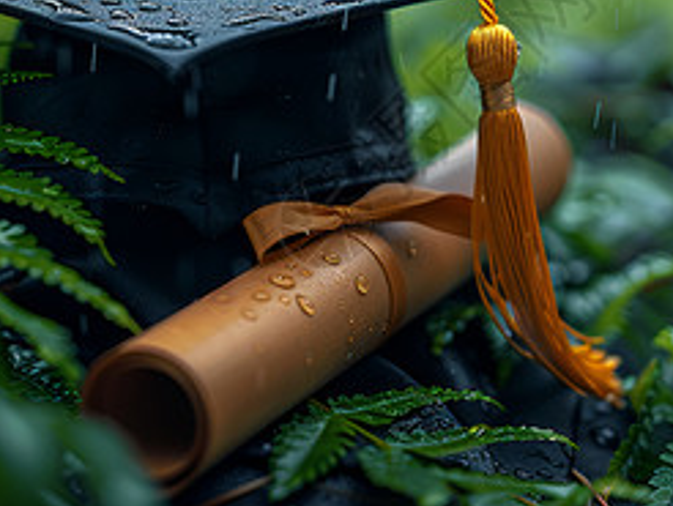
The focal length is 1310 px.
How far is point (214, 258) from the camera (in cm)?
42.2
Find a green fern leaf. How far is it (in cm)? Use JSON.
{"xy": [17, 143], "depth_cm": 39.6}
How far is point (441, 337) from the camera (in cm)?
45.6
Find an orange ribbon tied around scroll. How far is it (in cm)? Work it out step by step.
Position in the image: (357, 214)
Endpoints: (247, 228), (469, 203)
Size in the image = sqrt((469 - 247)**2 + (228 - 203)**2) = 223 px
Physical size ~ 7.3 cm
Depth = focal length * physical size / size in the image = 1310 * 7.3 / 223 = 42.9 cm
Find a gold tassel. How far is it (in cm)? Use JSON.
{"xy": [496, 179], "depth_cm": 43.2}
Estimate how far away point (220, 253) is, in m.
0.424
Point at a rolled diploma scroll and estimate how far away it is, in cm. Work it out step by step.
Position in the image: (291, 324)
Endpoints: (127, 433), (564, 143)
Size in the image = sqrt((564 - 127)**2 + (433 - 143)**2) = 524 px
Physical size ~ 15.3 cm
Depth = focal length * physical size / size in the image = 1310 * 15.3 / 524 = 38.2 cm
